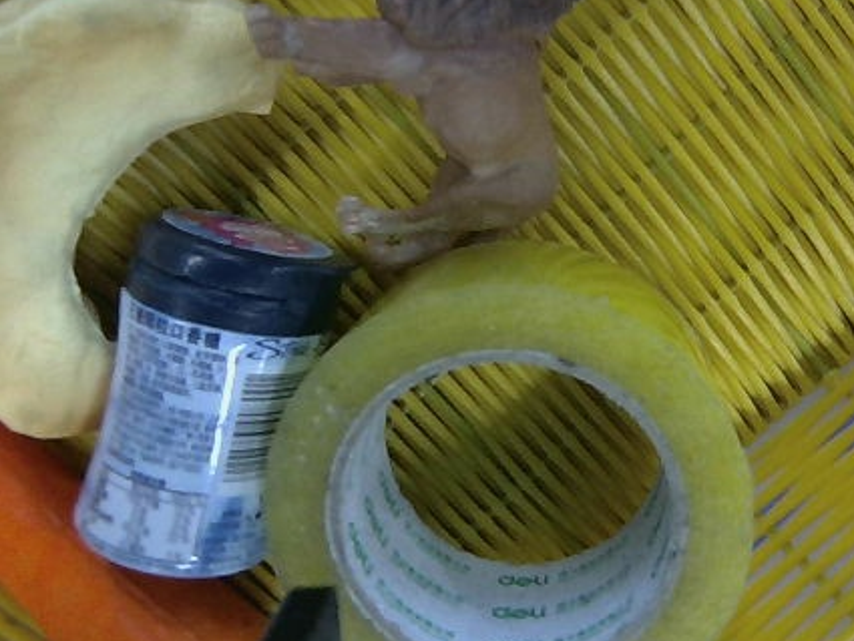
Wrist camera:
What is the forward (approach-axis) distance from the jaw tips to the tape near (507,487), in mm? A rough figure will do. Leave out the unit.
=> 102
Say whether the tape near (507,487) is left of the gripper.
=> Yep
